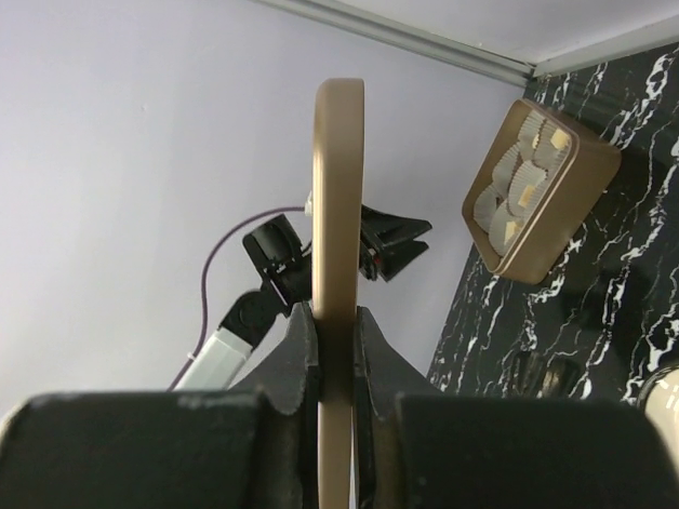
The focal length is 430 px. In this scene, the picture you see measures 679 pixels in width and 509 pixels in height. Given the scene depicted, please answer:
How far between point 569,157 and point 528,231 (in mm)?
90

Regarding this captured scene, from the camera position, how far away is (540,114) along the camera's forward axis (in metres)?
0.521

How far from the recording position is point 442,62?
0.689 metres

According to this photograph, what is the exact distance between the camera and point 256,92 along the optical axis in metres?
0.687

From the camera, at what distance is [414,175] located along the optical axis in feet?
2.424

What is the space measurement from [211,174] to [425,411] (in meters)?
0.734

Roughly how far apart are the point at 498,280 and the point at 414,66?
370mm

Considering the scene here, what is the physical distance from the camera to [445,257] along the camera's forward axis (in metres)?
0.781

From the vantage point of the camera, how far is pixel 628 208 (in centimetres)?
40.7

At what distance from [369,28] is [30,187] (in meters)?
0.613

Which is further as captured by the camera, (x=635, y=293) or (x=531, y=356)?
(x=531, y=356)

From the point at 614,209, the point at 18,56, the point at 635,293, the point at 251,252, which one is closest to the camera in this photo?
the point at 635,293

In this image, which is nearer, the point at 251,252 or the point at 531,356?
the point at 531,356

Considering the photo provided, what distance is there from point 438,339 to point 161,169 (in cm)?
58.1

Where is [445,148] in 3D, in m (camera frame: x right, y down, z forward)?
(0.183, -0.182, 0.728)

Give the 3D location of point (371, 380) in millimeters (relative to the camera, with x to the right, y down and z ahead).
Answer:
(6, 24, 81)

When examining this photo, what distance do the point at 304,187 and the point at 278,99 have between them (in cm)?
14.8

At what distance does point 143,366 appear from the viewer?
31.91 inches

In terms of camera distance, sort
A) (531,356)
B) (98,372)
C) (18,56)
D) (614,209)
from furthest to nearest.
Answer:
1. (98,372)
2. (18,56)
3. (531,356)
4. (614,209)

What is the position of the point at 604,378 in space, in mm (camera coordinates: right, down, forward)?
(247, 116, 386)

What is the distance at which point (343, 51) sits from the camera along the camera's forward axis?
0.677 meters

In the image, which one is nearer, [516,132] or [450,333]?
[516,132]

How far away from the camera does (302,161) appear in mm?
722
